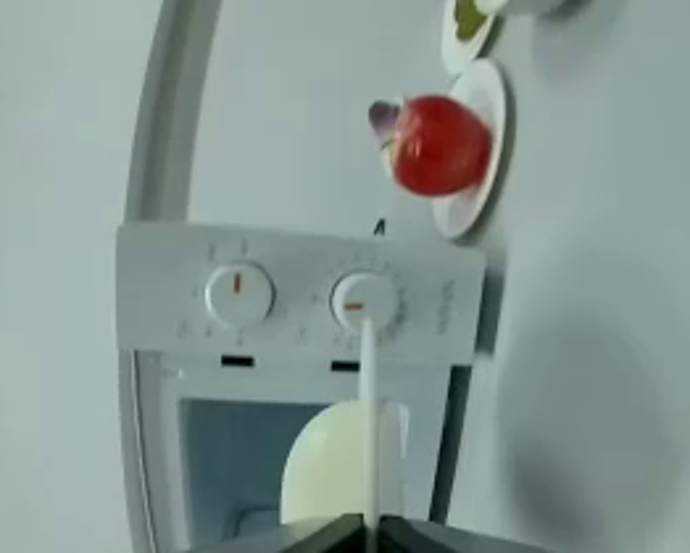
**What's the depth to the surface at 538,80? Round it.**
9 inches

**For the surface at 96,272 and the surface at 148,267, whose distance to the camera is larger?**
The surface at 96,272

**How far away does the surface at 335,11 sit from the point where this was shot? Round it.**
57 inches

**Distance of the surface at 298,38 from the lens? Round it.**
57 inches

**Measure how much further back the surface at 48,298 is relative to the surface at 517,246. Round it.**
37 inches

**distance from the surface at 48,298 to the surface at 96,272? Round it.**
8 inches

